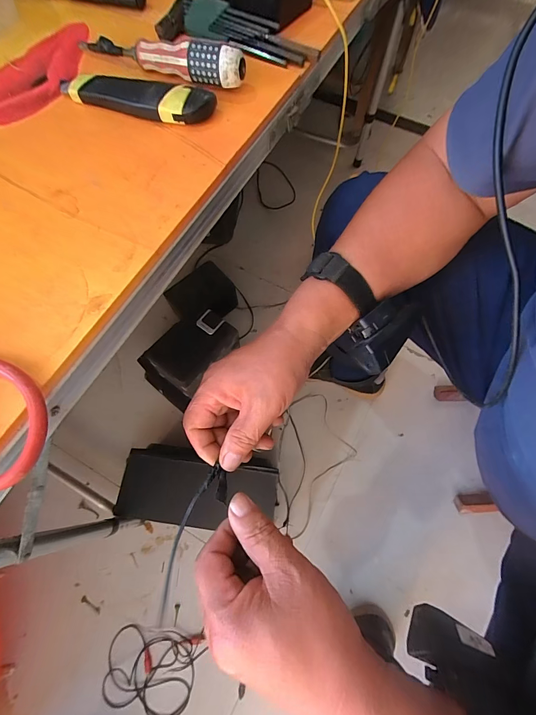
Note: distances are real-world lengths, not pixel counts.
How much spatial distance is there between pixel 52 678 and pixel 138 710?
163 millimetres

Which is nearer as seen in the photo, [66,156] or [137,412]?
[66,156]

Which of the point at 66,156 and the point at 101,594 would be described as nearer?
the point at 66,156

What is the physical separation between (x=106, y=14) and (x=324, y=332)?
17.64 inches

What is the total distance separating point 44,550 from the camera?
14.40 inches

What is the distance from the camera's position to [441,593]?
24.21 inches

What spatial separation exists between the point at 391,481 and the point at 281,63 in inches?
28.69

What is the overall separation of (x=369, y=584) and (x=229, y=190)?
0.723 metres

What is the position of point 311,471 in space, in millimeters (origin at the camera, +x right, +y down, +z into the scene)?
(94, 243, 694)

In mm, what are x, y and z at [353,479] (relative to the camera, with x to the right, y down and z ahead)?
(186, 264, 704)

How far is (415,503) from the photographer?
688mm

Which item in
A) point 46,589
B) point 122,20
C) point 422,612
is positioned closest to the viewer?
point 422,612

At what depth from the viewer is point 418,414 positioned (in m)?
0.739

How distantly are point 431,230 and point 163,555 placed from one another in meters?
0.710

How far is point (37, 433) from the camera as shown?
20.1 cm

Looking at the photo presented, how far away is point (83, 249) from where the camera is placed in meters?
0.257

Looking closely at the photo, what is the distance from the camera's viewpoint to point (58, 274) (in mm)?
249

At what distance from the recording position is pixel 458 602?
1.980ft

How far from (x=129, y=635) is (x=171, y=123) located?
80.5cm

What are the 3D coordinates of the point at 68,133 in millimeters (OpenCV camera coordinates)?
(-191, -214, 310)

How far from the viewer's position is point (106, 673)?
57.8 cm

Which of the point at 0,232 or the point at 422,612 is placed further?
the point at 0,232

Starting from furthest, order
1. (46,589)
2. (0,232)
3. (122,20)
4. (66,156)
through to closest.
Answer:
(46,589) > (122,20) > (66,156) > (0,232)
